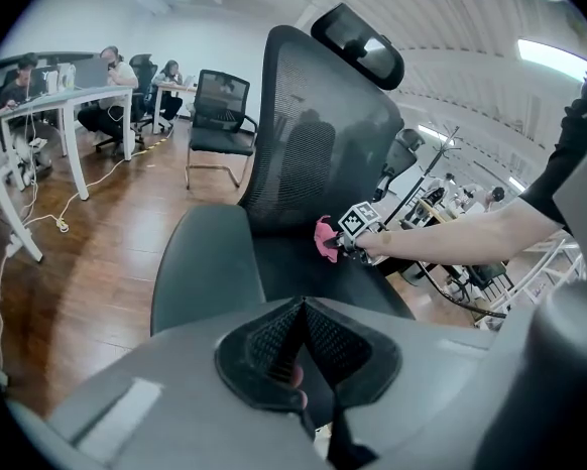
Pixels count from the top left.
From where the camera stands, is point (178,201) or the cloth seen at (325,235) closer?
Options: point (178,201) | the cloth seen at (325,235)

the cloth seen at (325,235)

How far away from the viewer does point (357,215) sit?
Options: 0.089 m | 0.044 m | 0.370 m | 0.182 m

0.370 m

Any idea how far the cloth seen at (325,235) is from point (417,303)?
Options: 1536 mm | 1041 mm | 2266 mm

1536 mm

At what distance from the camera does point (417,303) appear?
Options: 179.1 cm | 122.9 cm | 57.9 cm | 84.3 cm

122.9 cm

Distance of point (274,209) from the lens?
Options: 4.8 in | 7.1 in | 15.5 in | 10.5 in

15.5 in

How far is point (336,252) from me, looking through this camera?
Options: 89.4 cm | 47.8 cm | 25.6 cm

47.8 cm

